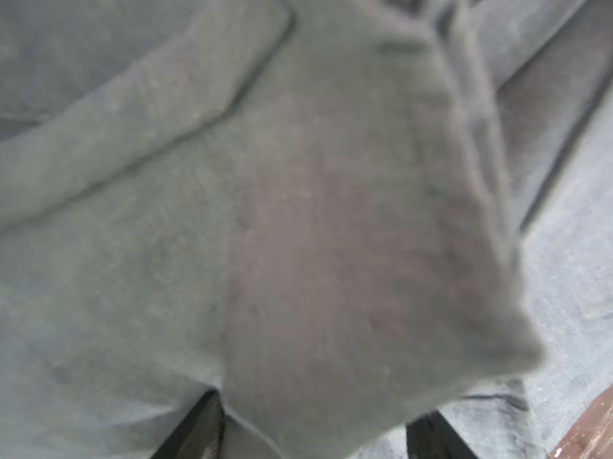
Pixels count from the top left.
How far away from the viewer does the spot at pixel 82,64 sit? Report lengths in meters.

It's roughly 0.060 m from the lens.

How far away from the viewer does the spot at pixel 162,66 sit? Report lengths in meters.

It's roughly 0.063 m from the lens.

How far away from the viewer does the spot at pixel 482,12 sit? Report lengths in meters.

It's roughly 0.070 m from the lens.

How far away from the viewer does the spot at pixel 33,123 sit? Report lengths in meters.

It's roughly 0.061 m from the lens.

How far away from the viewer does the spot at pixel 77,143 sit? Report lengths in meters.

It's roughly 0.063 m from the lens.

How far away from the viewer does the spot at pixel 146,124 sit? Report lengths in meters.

It's roughly 0.066 m from the lens.

